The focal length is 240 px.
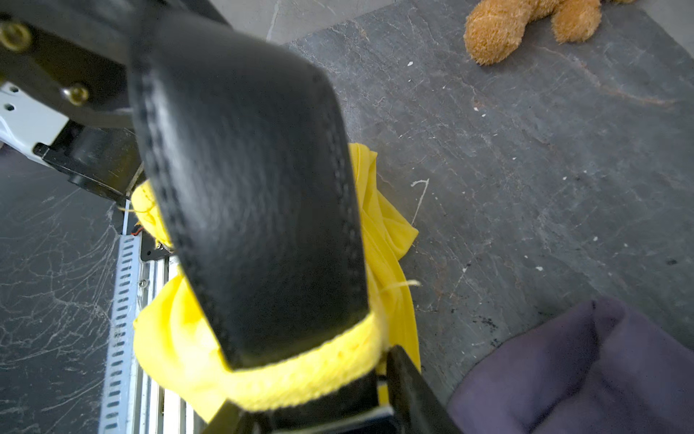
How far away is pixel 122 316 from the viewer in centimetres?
34.4

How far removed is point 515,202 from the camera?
29.8 centimetres

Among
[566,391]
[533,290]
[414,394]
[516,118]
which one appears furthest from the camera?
[516,118]

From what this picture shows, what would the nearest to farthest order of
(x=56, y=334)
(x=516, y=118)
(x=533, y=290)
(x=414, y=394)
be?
1. (x=414, y=394)
2. (x=533, y=290)
3. (x=516, y=118)
4. (x=56, y=334)

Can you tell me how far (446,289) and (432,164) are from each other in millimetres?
155

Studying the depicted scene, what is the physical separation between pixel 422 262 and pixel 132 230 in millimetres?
437

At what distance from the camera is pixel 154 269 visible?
1.174ft

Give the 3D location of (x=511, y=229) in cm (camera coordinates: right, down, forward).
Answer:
(21.1, 1.3, 28.9)

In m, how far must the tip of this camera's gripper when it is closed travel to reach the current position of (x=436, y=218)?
0.25

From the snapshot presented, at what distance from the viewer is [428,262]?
0.29m

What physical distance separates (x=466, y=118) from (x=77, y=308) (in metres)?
0.63

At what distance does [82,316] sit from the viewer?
1.172 feet

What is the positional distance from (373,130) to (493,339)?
11.43 inches

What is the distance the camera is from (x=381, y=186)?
337mm

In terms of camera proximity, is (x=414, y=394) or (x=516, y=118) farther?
(x=516, y=118)

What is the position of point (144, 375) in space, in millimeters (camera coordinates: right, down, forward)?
(-244, 190, 312)

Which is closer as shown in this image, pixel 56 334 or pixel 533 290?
pixel 533 290

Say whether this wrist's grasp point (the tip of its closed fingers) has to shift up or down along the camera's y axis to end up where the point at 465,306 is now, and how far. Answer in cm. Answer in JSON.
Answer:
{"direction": "down", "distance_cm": 4.3}

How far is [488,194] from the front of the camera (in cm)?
30.7

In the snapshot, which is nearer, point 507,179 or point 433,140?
point 507,179

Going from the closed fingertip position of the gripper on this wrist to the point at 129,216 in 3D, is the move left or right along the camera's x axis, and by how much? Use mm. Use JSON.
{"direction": "left", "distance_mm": 331}

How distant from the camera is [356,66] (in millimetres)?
420

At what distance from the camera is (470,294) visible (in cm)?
27.4

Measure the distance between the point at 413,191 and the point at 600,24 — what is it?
36.8cm

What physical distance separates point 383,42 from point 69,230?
619mm

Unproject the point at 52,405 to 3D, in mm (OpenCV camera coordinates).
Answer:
(-376, 234, 323)

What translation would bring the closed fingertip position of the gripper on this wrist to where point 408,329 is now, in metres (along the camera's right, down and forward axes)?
(0.080, 0.063, 0.169)
